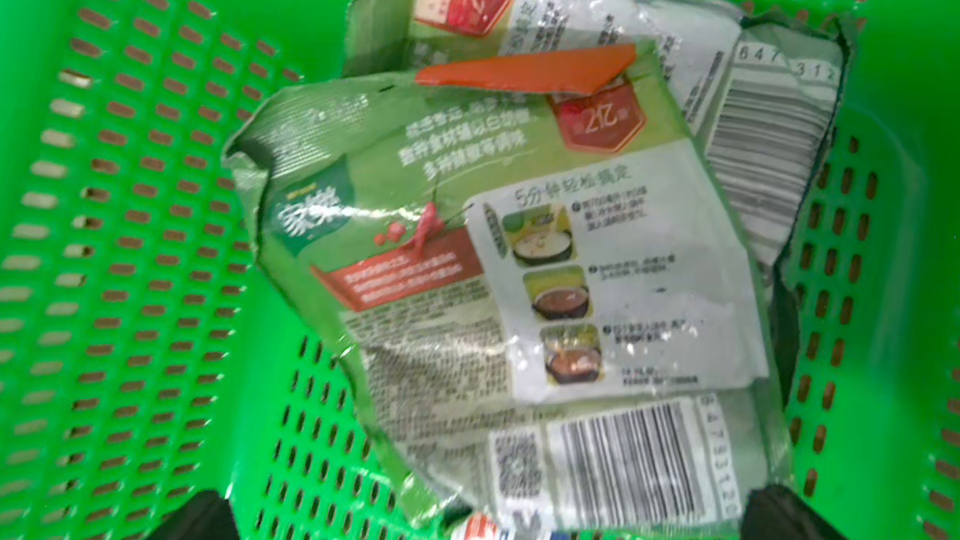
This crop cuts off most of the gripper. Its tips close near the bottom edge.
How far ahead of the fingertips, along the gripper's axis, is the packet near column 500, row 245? 5.1cm
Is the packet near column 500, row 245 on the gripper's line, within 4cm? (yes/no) yes
